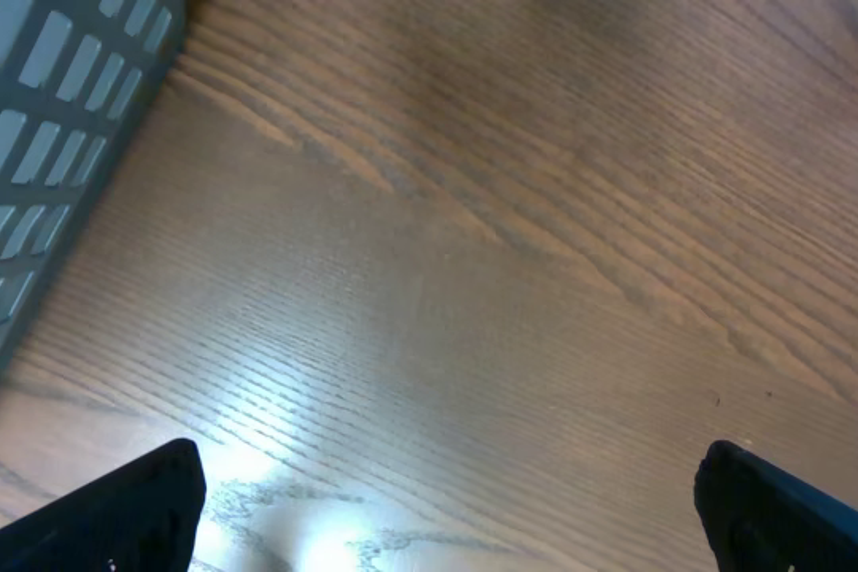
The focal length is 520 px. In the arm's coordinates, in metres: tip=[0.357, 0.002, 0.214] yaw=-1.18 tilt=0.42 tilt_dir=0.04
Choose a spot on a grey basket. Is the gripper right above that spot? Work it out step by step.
Grey basket: pixel (51, 64)
Going straight down, the gripper lands at: (391, 317)
Error right in the picture ≈ -0.125 m
Error up in the picture ≈ 0.107 m
Picture right, in the arm's axes = (cos(yaw), sin(yaw)) = (cos(-1.18), sin(-1.18)) = (0.381, -0.925)
Picture up, in the arm's axes = (-sin(yaw), cos(yaw)) = (0.925, 0.381)
Move = error right × picture right + error up × picture up = -0.125 × (0.381, -0.925) + 0.107 × (0.925, 0.381) = (0.051, 0.156) m
New position = tip + move = (0.357, 0.002) + (0.051, 0.156) = (0.408, 0.158) m
Length of the move = √(0.051² + 0.156²) = 0.164 m
Lined up (within 0.02 m)? 0.164 ≥ 0.02, so no
